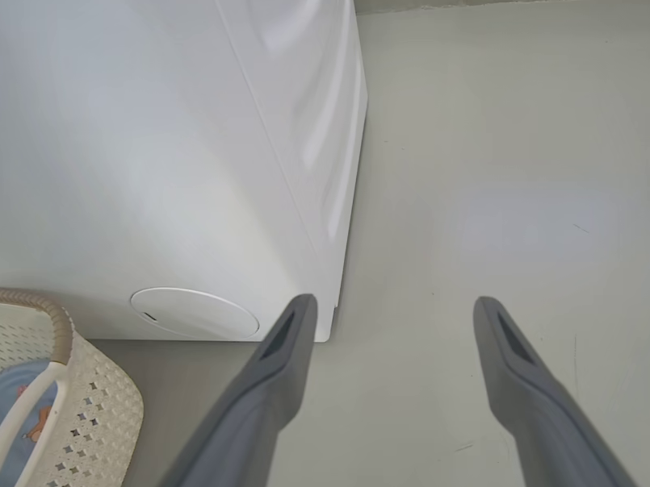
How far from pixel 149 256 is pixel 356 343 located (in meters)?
0.193

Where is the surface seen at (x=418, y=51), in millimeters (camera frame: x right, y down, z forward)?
(160, -330, 655)

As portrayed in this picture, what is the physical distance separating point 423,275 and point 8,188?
0.324 m

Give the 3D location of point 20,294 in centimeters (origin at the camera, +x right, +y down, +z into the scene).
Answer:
(-23.1, 3.9, 33.0)

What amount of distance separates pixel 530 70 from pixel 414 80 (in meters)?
0.176

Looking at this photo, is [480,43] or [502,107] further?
[480,43]

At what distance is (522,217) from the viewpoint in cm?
41.0

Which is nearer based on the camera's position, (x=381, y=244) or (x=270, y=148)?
(x=270, y=148)

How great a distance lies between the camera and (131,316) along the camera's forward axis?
1.168 feet

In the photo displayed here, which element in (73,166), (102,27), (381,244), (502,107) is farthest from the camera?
(502,107)

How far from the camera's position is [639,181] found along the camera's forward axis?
1.310 feet

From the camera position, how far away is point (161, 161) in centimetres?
19.5

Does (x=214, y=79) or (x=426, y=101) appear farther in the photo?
(x=426, y=101)

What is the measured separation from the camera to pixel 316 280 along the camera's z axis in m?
0.322

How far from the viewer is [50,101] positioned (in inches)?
6.92

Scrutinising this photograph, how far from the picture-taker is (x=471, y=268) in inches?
15.24

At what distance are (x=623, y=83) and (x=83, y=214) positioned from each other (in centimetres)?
65.0

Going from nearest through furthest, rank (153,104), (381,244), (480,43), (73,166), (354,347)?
(153,104)
(73,166)
(354,347)
(381,244)
(480,43)

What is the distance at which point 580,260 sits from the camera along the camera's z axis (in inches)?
14.27

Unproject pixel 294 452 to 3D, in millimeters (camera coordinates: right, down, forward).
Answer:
(-24, 171, 328)

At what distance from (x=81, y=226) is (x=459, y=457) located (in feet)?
0.995

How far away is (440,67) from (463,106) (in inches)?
4.42

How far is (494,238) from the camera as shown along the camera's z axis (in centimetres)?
40.3
